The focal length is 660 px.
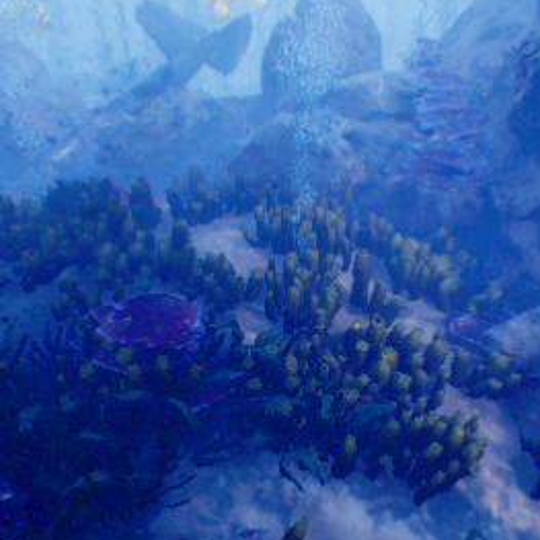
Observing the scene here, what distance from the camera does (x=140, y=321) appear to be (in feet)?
19.6

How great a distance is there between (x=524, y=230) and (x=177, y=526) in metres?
6.60

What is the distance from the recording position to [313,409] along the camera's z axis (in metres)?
6.12

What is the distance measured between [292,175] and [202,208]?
2425mm

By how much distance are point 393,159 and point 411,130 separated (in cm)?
59

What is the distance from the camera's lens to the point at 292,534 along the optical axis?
193 inches

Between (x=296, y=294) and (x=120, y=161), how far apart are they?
361 inches

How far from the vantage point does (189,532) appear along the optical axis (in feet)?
16.7

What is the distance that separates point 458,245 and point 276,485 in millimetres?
6007

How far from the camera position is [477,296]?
333 inches

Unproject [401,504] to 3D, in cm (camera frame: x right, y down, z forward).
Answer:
(124, 221, 588)

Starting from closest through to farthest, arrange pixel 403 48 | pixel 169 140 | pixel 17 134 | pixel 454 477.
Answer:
pixel 454 477, pixel 169 140, pixel 17 134, pixel 403 48

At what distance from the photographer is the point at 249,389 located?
6067 mm

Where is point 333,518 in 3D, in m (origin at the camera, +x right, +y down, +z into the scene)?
(0.57, 2.22, 5.58)

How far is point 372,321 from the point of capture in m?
6.84

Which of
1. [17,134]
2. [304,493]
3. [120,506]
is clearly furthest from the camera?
[17,134]

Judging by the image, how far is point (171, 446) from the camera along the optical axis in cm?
576

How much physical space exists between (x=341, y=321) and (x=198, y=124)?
10.1m

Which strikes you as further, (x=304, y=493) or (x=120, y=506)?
(x=304, y=493)

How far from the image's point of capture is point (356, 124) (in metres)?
12.2

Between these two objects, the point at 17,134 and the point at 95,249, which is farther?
the point at 17,134

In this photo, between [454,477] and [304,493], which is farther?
[454,477]

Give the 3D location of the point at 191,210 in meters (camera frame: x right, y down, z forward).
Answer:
(-1.10, -0.79, 9.70)
